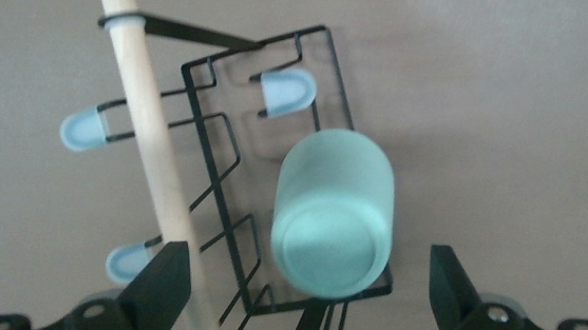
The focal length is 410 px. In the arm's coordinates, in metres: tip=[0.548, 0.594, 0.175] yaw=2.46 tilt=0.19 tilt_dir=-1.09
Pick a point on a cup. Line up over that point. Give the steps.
Cup: at (333, 214)
Going straight down, the gripper lands at: (324, 233)
Offset right in the picture ≈ 0.004 m
Offset up in the picture ≈ 0.009 m
Picture right, in the arm's axes = (cos(yaw), sin(yaw)) = (cos(2.46), sin(2.46)) = (-0.777, 0.630)
Picture up, in the arm's axes = (-sin(yaw), cos(yaw)) = (-0.630, -0.777)
Move = offset right × picture right + offset up × picture up = 0.004 × (-0.777, 0.630) + 0.009 × (-0.630, -0.777) = (-0.009, -0.004) m
Goal = tip + move = (0.548, 0.594) + (-0.009, -0.004) = (0.539, 0.590) m
Distance to move = √((-0.009)² + (-0.004)²) = 0.010 m
Lined up before the move (within 0.02 m)? 0.010 < 0.02, so yes
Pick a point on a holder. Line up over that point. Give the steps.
Holder: at (204, 129)
Going straight down, the gripper lands at: (324, 233)
Offset right in the picture ≈ -0.136 m
Offset up in the picture ≈ 0.033 m
Picture right, in the arm's axes = (cos(yaw), sin(yaw)) = (cos(2.46), sin(2.46)) = (-0.777, 0.630)
Picture up, in the arm's axes = (-sin(yaw), cos(yaw)) = (-0.630, -0.777)
Move = offset right × picture right + offset up × picture up = -0.136 × (-0.777, 0.630) + 0.033 × (-0.630, -0.777) = (0.085, -0.111) m
Goal = tip + move = (0.548, 0.594) + (0.085, -0.111) = (0.633, 0.483) m
Distance to move = √(0.085² + (-0.111)²) = 0.140 m
Lined up before the move (within 0.02 m)? 0.140 ≥ 0.02, so no
